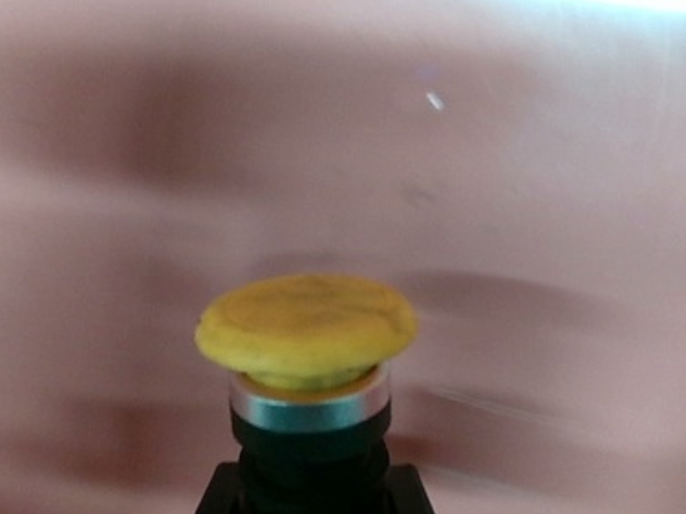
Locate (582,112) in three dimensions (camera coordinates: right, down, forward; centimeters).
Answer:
(5.4, -3.2, 15.6)

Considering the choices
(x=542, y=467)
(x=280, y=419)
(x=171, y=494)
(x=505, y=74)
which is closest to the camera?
(x=280, y=419)

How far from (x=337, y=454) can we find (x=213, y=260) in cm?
7.3

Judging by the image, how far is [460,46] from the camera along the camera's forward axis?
0.16 m

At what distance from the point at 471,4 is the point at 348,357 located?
83mm

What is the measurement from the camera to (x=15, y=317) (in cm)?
19.4

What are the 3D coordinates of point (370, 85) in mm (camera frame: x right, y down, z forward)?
(6, -39, 162)

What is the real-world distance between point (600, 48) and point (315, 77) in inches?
2.51

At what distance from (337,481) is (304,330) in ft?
0.09

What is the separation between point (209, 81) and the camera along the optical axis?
167 mm

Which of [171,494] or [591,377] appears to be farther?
[171,494]

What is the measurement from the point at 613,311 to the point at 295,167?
0.276ft

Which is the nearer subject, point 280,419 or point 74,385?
point 280,419

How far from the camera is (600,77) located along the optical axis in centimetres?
15.3

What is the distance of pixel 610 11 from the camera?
149 mm

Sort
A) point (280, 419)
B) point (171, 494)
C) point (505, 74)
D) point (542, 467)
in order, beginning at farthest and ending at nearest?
point (171, 494), point (542, 467), point (505, 74), point (280, 419)

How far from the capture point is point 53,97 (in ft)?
0.57

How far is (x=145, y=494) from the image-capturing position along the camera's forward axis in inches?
8.05

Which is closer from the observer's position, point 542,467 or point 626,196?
point 626,196

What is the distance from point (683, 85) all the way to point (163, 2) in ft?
0.39

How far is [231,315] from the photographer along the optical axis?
134mm

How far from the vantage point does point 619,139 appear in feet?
0.51

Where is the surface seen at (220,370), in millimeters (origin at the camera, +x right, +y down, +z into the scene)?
(-32, 30, 189)
